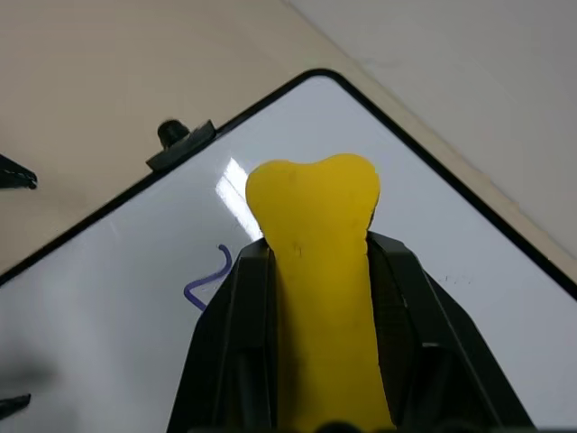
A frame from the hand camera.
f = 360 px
The estimated distance from the yellow eraser at (310, 198) to the point at (306, 353) is 3.8 cm.
The yellow eraser at (310, 198) is at a depth of 9.3 cm.
Straight-line distance, the point at (436, 388) to the point at (340, 198): 4.8 cm.
